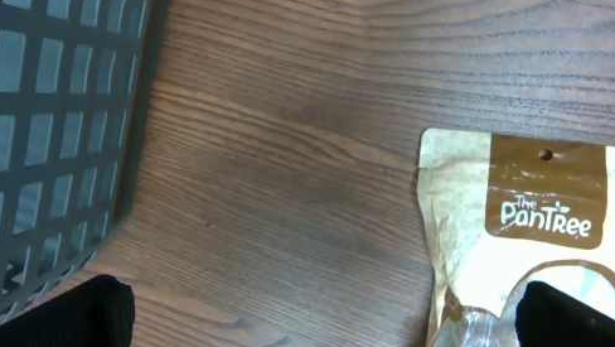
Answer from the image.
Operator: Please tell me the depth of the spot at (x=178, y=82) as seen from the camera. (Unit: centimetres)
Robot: Roughly 31.3 cm.
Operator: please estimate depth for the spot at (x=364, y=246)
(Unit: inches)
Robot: Roughly 11.8 in.
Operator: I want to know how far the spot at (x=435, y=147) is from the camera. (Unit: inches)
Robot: Roughly 10.6 in.
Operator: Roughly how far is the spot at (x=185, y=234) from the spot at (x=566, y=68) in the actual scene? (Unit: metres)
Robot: Roughly 0.297 m.
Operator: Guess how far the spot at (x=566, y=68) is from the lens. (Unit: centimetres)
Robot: Roughly 25.1 cm.
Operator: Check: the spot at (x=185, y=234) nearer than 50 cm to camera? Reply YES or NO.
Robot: YES.
